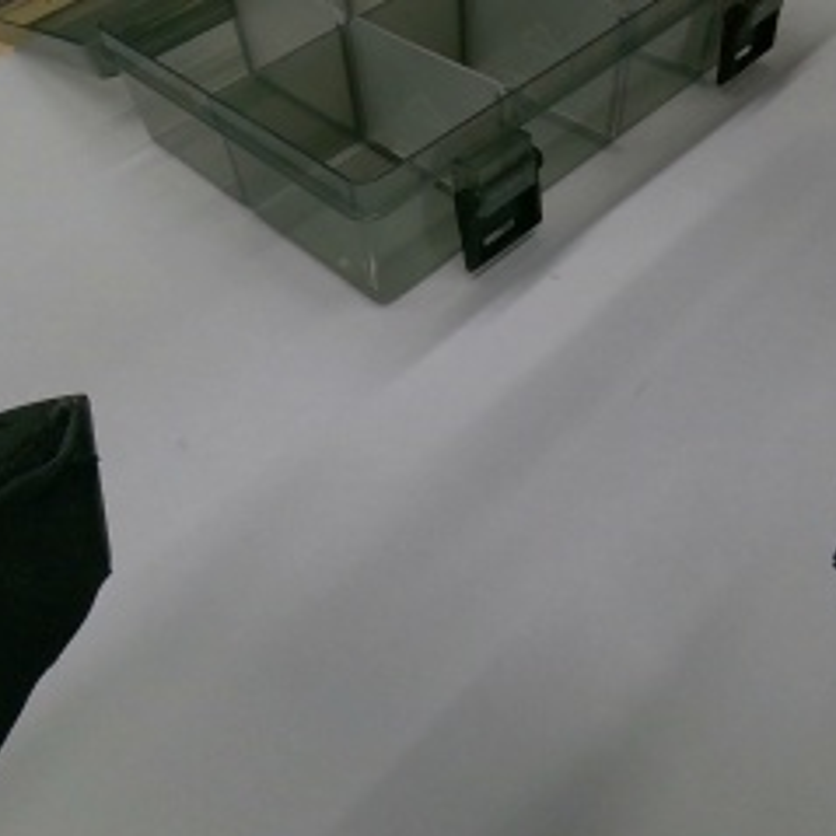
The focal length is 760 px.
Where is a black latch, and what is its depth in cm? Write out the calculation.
Position in the image: (498, 194)
Endpoints: (498, 141), (498, 253)
Size in the image = 253 - 141 = 112 px
Real size ≈ 3.0 cm
Distance from the camera = focal length × real size / size in the image = 760 × 3.0 / 112 = 20.4 cm
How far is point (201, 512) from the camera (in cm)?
17.6
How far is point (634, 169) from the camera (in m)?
0.233
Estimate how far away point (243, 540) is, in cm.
17.0
